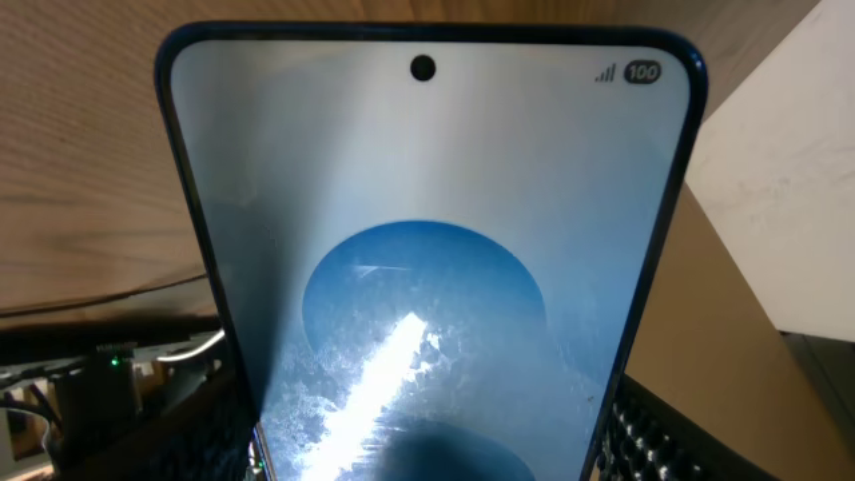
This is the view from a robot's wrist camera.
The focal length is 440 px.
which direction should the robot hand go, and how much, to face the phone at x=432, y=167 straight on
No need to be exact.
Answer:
Aligning the claw with the phone in the gripper's frame takes 1 mm to the right and 53 mm up.
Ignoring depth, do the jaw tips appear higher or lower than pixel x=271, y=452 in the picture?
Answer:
The jaw tips are higher in the picture.
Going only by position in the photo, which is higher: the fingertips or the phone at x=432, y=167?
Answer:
The phone at x=432, y=167 is higher in the photo.
